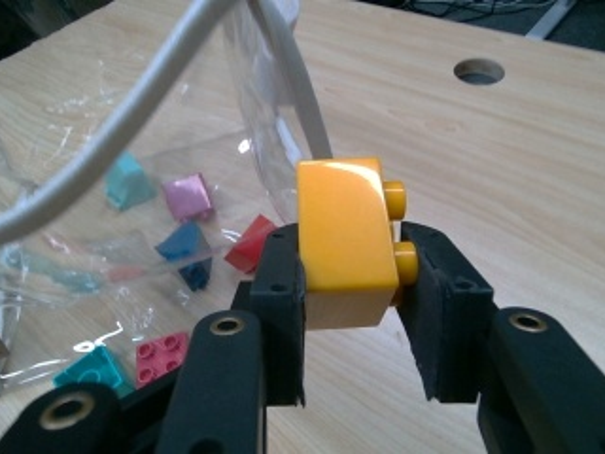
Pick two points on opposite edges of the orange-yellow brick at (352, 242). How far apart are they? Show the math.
Real size: about 2.1 cm
Opposite edges: (298, 247), (393, 239)
Apparent size = sqrt((393 - 298)^2 + (247 - 239)^2) = 95 px
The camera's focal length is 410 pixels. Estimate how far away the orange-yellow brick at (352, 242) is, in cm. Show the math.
Distance = focal length * real size / apparent size = 410 * 2.1 / 95 = 9.1 cm
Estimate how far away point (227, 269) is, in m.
0.30
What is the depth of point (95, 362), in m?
0.24
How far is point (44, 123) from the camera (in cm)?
43.7
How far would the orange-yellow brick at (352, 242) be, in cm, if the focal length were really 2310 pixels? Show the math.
Distance = focal length * real size / apparent size = 2310 * 2.1 / 95 = 51.1 cm
